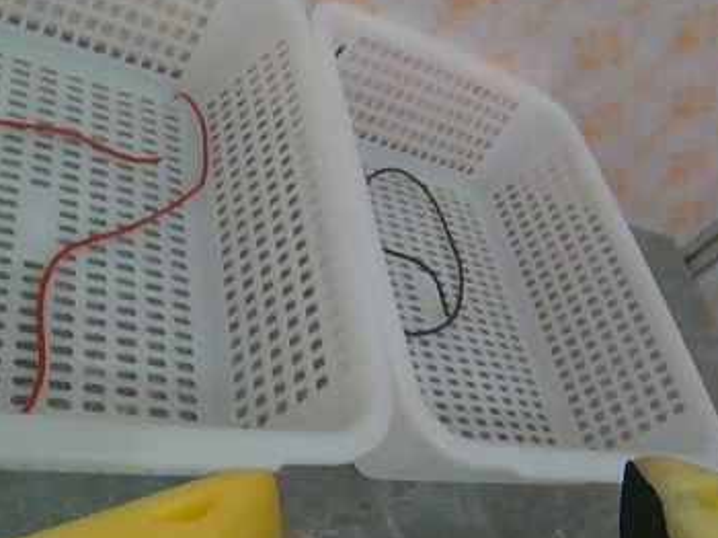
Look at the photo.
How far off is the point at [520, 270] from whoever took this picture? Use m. ~0.658m
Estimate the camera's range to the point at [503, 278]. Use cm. ~65.5cm
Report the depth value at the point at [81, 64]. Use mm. ~529mm
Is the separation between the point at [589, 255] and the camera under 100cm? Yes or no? yes
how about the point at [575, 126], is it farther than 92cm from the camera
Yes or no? no
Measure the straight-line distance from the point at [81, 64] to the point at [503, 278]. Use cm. ~35.1cm
